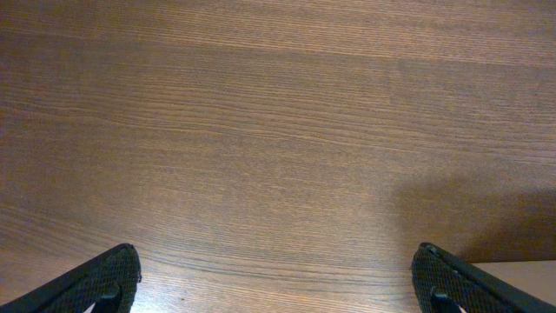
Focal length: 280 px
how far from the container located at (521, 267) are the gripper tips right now Something like 34.6 centimeters.
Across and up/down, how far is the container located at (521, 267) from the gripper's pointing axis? Move 26.3 centimeters to the right and 16.8 centimeters down.
